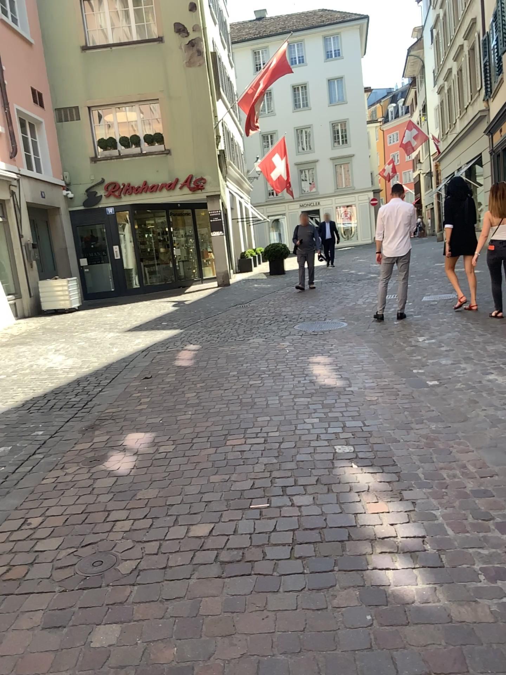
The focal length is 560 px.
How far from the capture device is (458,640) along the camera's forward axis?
173 cm

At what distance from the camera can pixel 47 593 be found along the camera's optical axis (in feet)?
7.19

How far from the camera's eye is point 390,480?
9.39 ft

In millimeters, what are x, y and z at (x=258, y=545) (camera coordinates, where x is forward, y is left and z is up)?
(2350, -18, -875)

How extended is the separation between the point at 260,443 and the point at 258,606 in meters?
1.60

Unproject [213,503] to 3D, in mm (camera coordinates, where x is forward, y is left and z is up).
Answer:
(2779, 200, -827)

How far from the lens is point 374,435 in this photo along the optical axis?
3.51 meters

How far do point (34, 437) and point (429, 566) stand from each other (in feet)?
9.91

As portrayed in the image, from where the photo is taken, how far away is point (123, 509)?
283 centimetres

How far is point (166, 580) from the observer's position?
2.18 m

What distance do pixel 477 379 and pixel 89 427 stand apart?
10.0 feet

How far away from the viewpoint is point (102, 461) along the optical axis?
3.51 m

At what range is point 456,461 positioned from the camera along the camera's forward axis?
10.00 feet

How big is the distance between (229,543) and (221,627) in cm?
52

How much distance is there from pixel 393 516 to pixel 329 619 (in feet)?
2.43

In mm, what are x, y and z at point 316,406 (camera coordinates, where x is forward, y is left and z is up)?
(4180, -461, -522)

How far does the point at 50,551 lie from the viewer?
98.8 inches
